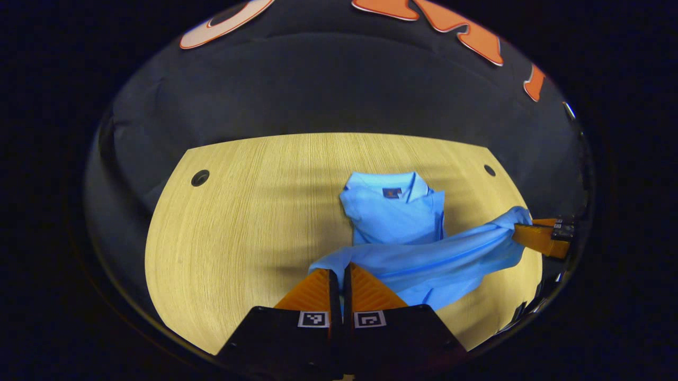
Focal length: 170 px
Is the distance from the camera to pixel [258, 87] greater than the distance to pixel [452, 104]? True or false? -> false
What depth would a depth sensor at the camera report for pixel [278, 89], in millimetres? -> roughly 287 mm
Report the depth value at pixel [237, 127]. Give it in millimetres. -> roughly 362 mm
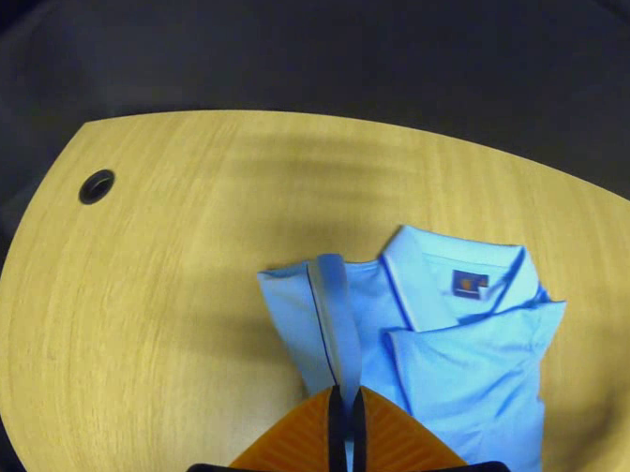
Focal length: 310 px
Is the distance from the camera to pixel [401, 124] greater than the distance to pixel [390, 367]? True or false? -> true
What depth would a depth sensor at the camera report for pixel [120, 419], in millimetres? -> roughly 189 mm
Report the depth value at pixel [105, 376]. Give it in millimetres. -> roughly 210 mm
